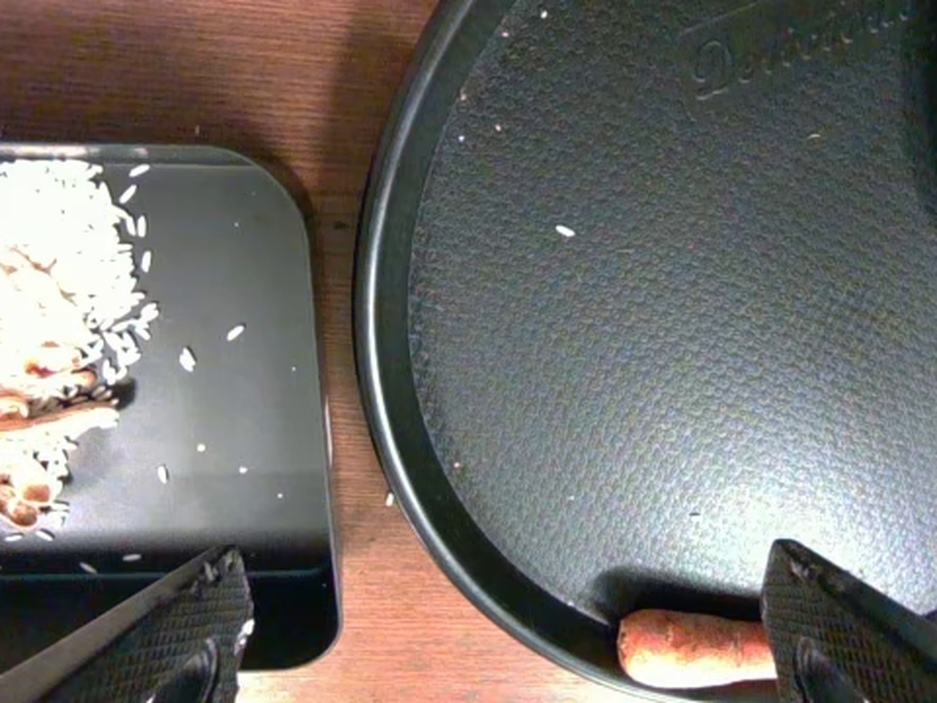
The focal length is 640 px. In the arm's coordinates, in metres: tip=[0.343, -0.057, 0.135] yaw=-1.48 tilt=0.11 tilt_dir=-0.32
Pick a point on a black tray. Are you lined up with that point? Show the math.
Black tray: at (725, 373)
Spot straight below the gripper: (492, 308)
Error right in the image ≈ 0.090 m
Error up in the image ≈ -0.027 m
Image right, in the arm's axes = (cos(yaw), sin(yaw)) = (cos(-1.48), sin(-1.48)) = (0.091, -0.996)
Image up, in the arm's axes = (-sin(yaw), cos(yaw)) = (0.996, 0.091)
Move = error right × image right + error up × image up = 0.090 × (0.091, -0.996) + (-0.027) × (0.996, 0.091) = (-0.019, -0.092) m
New position = tip + move = (0.343, -0.057) + (-0.019, -0.092) = (0.324, -0.149) m
Length of the move = √((-0.019)² + (-0.092)²) = 0.094 m
Lined up (within 0.02 m)? 0.094 ≥ 0.02, so no
